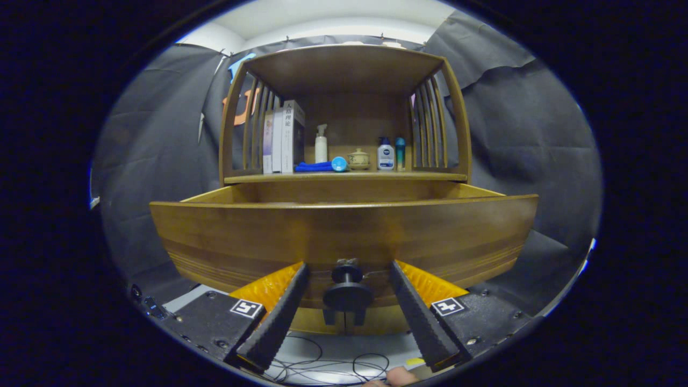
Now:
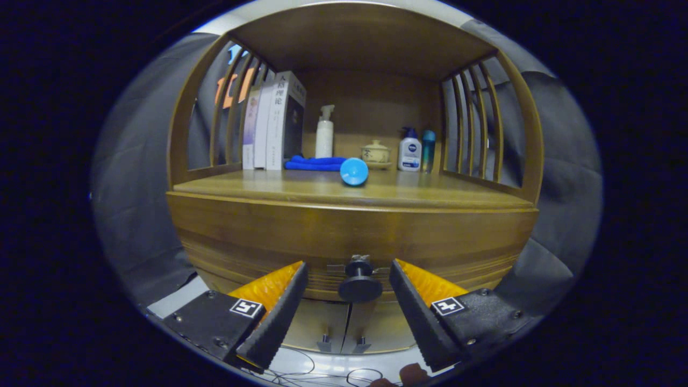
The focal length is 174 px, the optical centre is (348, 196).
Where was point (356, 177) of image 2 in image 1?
[340, 167]
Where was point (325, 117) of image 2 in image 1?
[321, 133]
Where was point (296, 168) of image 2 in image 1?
[302, 170]
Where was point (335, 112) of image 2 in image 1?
[327, 129]
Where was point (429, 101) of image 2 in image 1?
[399, 114]
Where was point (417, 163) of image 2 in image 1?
[391, 163]
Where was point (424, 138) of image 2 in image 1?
[396, 144]
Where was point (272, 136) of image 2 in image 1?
[285, 148]
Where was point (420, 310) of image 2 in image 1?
on the gripper
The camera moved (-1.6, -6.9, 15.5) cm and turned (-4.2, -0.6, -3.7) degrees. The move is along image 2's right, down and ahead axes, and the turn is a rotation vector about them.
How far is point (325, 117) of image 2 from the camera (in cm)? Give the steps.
Same point in image 1: (321, 133)
Lens distortion: too large to triangulate
Depth ≈ 41.9 cm
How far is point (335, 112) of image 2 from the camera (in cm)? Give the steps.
Same point in image 1: (327, 129)
Lens distortion: too large to triangulate
Depth ≈ 44.0 cm
